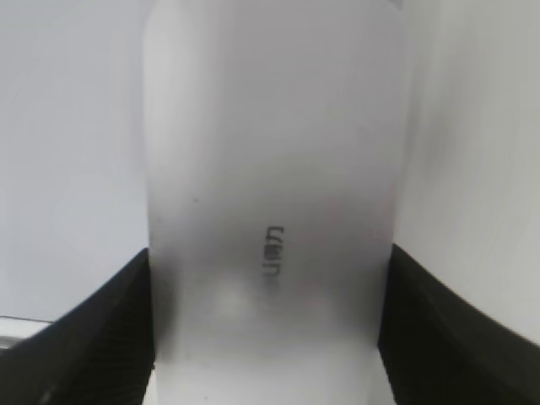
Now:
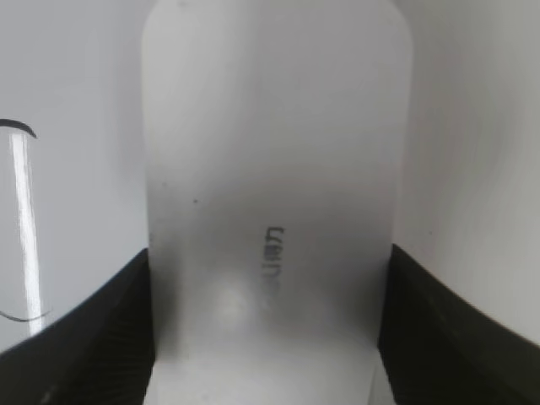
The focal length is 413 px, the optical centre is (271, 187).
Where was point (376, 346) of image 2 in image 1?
on the gripper
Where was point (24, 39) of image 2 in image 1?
out of view
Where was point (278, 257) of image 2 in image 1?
moved
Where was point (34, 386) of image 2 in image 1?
on the gripper
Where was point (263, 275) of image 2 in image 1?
moved
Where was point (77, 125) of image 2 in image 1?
out of view
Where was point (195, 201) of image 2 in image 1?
moved
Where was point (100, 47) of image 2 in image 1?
out of view
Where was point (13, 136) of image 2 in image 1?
out of view
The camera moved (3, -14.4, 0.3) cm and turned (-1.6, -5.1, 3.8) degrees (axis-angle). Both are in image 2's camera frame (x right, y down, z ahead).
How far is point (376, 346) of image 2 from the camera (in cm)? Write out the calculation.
Same point in image 1: it moves with the camera, so can't triangulate
Depth: about 11.4 cm
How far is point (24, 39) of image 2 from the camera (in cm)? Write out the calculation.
Same point in image 1: out of view, so can't triangulate
Depth: about 16.2 cm
